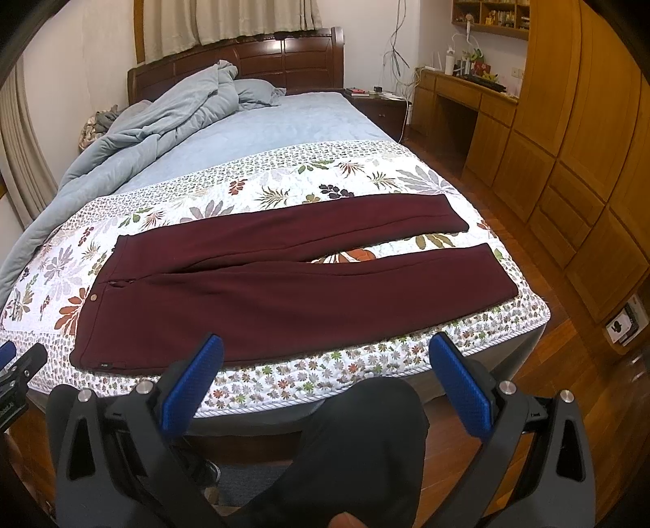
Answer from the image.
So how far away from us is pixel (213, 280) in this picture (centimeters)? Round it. About 41 centimeters.
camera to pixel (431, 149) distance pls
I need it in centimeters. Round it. About 196 centimeters.
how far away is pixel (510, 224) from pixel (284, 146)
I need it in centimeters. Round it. About 144 centimeters.
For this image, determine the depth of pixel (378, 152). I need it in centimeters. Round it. About 75 centimeters.
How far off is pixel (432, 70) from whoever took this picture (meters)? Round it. About 1.52 meters.
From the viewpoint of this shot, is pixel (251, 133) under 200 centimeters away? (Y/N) Y.
